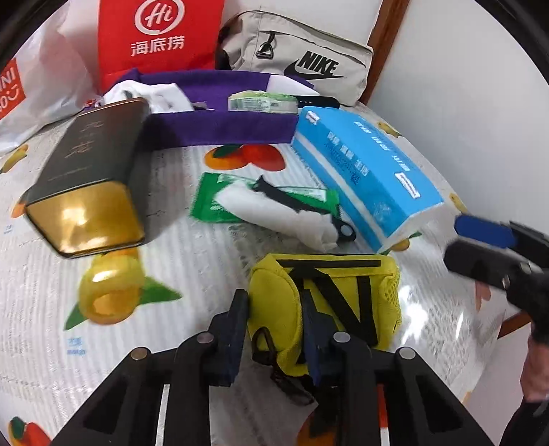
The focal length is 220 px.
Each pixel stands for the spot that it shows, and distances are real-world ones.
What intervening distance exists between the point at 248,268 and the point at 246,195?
4.9 centimetres

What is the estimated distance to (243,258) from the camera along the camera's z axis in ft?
0.480

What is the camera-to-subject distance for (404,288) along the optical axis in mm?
159

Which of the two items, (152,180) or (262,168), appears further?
(262,168)

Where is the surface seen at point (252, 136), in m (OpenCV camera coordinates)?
(-0.024, -0.096, 0.228)

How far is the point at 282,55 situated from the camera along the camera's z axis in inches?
13.05

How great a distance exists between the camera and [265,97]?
21.3 cm

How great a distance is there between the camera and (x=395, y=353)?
6.3 cm

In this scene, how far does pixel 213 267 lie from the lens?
0.137m

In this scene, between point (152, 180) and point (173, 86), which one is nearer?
point (152, 180)

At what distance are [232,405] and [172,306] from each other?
0.068 meters

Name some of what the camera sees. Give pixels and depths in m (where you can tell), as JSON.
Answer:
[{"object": "black strap", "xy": [290, 201]}, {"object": "small green pack", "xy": [263, 101], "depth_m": 0.214}, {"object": "purple towel", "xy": [222, 124], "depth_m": 0.206}]

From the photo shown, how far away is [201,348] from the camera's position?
6.6 centimetres

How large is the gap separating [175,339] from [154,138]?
184 mm

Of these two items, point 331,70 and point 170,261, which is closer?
point 170,261

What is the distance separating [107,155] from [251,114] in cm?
15.4

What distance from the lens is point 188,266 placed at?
0.436 ft

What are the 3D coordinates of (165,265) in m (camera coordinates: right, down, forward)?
(-0.071, 0.027, 0.129)
